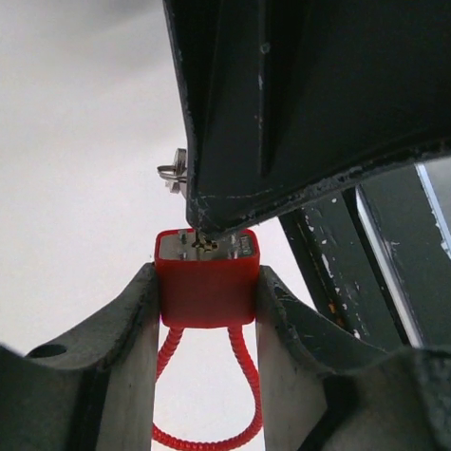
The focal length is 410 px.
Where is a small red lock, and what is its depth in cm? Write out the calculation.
Pixel: (210, 272)
Endpoints: (159, 278), (257, 278)
Apparent size = 257 - 159 = 98 px
Physical size ≈ 3.1 cm
Depth = focal length · physical size / apparent size = 410 · 3.1 / 98 = 13.0 cm
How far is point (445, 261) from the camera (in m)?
0.39
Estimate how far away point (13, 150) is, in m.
0.32
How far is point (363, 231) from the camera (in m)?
0.38
